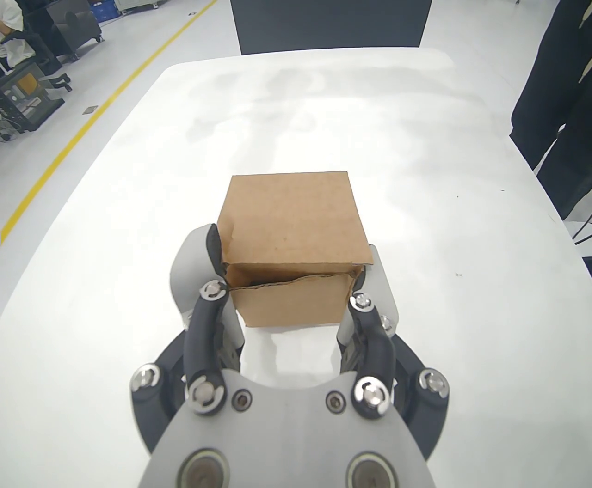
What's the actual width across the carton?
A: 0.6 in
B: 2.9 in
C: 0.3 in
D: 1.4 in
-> B
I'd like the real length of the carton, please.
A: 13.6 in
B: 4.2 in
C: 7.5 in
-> B
